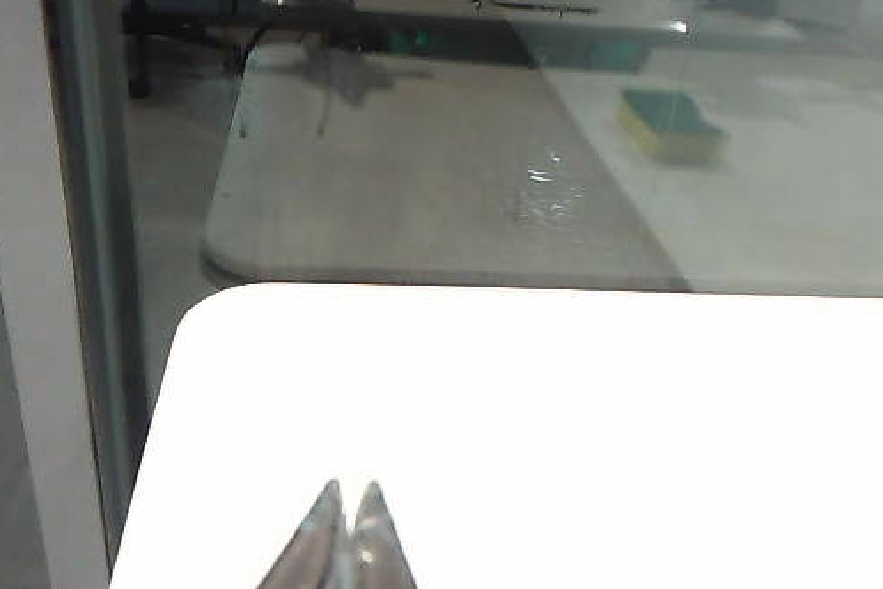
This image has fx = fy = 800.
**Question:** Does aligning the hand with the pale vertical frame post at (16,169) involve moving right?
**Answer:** no

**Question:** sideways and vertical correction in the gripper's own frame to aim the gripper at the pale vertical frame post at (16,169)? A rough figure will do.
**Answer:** left by 18 cm / down by 9 cm

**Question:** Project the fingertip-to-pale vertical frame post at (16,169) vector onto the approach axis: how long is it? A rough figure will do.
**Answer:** 26 cm

